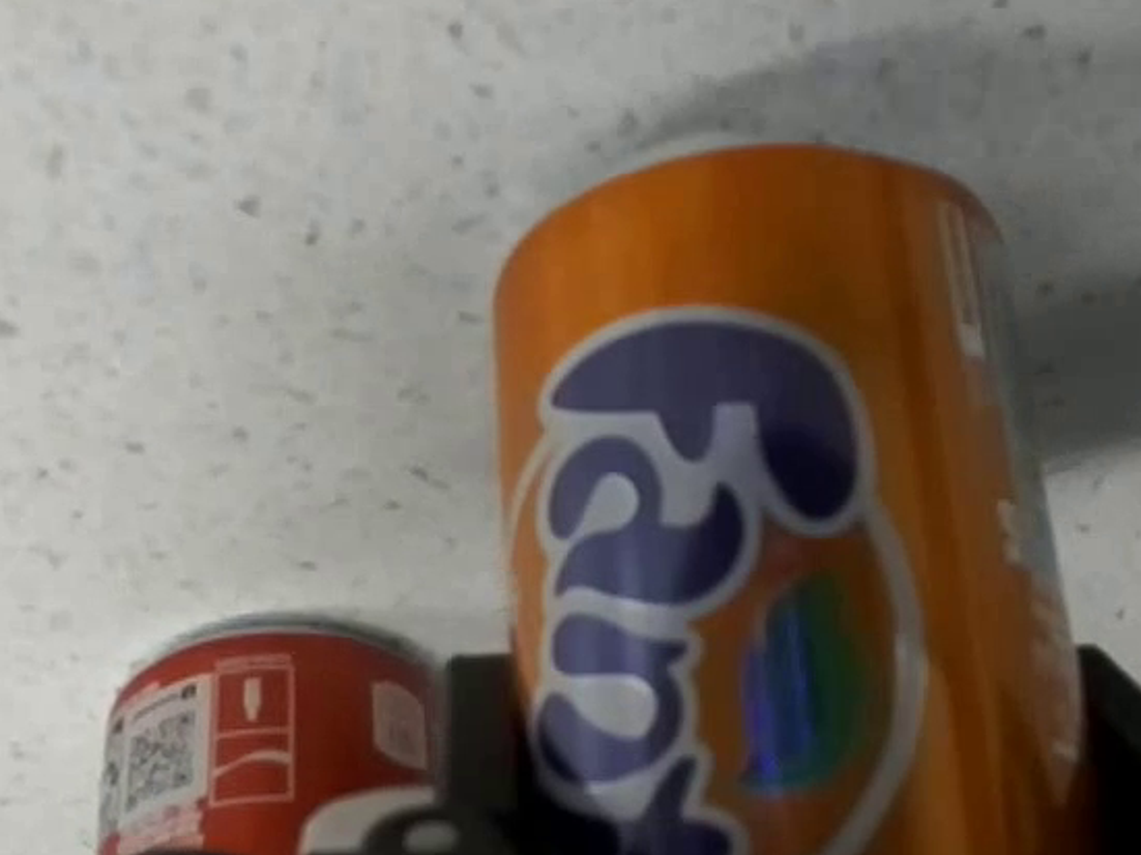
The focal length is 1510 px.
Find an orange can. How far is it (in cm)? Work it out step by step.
Pixel: (792, 642)
Edges: (517, 654), (1056, 581)
Span in pixels = sqrt((1056 - 517)^2 + (654 - 581)^2) = 544 px
True span: about 5.2 cm
Depth = focal length * true span / span in pixels = 1510 * 5.2 / 544 = 14.4 cm
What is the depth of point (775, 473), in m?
0.137
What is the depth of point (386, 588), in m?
0.233
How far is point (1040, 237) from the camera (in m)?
0.188
